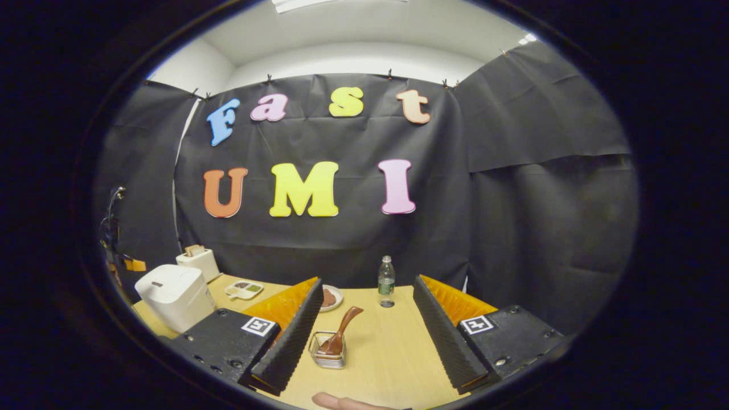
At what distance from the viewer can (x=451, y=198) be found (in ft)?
2.796

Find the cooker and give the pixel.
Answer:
(171, 296)

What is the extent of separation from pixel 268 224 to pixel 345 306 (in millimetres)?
564

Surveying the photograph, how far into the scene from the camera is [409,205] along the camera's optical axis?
2.744 feet

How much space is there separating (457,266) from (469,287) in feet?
0.566

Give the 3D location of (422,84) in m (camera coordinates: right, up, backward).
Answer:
(0.367, 0.893, -0.846)

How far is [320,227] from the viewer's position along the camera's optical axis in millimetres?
832

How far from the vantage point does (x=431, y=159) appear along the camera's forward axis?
0.841m

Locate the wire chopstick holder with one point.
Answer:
(328,352)

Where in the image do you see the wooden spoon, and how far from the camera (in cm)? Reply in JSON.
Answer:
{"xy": [340, 333], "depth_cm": 32.3}

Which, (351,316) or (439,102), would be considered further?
(439,102)

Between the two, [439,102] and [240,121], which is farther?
[439,102]

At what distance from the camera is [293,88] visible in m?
0.782

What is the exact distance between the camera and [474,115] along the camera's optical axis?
731 millimetres

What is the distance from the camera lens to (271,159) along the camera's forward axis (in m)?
0.814

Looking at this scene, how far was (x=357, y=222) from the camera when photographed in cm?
83.9

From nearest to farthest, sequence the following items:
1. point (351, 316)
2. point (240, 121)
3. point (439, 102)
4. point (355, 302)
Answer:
point (351, 316) < point (355, 302) < point (240, 121) < point (439, 102)

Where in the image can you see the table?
(387, 353)

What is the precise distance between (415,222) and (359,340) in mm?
644

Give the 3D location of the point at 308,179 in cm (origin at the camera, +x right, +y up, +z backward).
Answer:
(-26.5, 16.4, -83.9)

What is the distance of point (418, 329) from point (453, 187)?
2.468 feet
